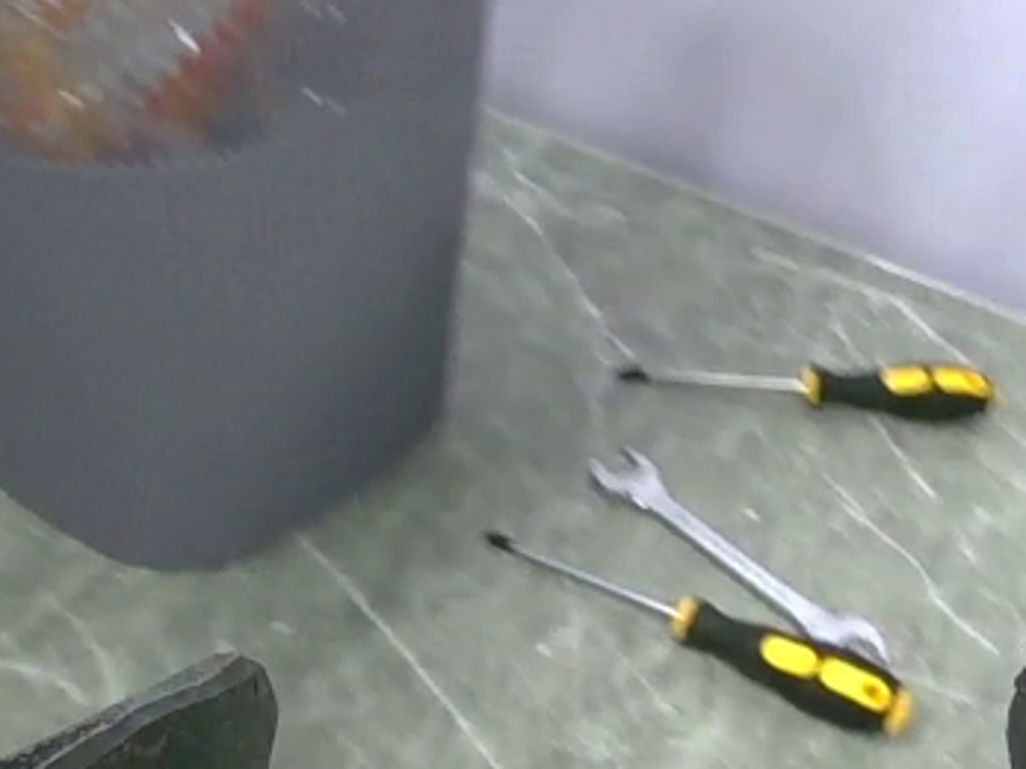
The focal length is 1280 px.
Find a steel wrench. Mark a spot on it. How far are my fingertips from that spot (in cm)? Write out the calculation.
Where the fingertips would meet: at (636, 685), depth ≈ 14.9 cm
Steel wrench: at (625, 483), depth ≈ 62.0 cm
Forward = object depth − fingertip depth = 62.0 − 14.9 = 47.1 cm
Right of the fingertips ≈ -2.5 cm
Down from the fingertips ≈ -4.2 cm
Straight-line distance = √(forward² + right² + down²) = √(47.1² + (-2.5)² + (-4.2)²) = 47.4 cm
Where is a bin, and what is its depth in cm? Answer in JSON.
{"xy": [122, 31], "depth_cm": 37.0}
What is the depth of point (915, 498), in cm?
64.7
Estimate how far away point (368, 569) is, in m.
0.56
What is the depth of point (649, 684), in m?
0.54
